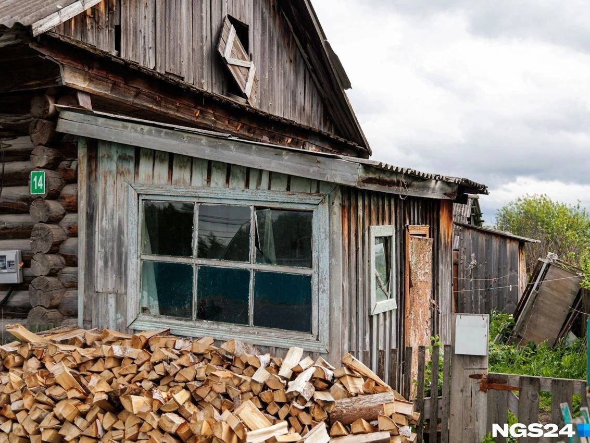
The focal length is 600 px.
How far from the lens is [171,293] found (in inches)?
257

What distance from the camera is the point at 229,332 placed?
20.1 ft

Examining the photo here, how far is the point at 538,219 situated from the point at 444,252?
18.7 meters

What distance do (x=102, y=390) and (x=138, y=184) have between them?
7.65 ft

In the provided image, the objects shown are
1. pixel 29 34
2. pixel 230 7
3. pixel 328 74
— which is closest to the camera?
pixel 29 34

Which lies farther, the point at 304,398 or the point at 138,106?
the point at 138,106

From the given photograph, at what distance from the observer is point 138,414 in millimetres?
5054

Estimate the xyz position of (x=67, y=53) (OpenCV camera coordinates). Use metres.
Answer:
(-2.68, -1.97, 7.05)

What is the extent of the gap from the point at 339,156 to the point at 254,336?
201 centimetres

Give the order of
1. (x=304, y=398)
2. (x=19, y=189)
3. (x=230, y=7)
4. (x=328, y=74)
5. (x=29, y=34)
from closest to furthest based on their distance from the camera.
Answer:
(x=304, y=398) → (x=29, y=34) → (x=19, y=189) → (x=230, y=7) → (x=328, y=74)

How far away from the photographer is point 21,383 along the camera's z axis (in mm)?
5702

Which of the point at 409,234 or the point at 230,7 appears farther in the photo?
the point at 230,7

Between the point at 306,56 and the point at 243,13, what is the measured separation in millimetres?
2324

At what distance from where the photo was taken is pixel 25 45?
21.6ft

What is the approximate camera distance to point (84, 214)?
7.03 metres

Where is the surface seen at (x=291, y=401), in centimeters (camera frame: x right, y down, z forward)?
(-3, 150, 501)

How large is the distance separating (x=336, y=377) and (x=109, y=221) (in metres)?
3.25

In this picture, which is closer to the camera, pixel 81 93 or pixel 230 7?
pixel 81 93

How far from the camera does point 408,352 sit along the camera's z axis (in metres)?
5.65

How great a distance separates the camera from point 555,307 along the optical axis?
10.4 m

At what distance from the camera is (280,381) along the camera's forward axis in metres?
5.09

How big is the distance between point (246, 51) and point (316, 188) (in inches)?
265

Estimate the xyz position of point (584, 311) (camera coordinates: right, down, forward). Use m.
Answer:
(4.85, 1.51, 10.09)
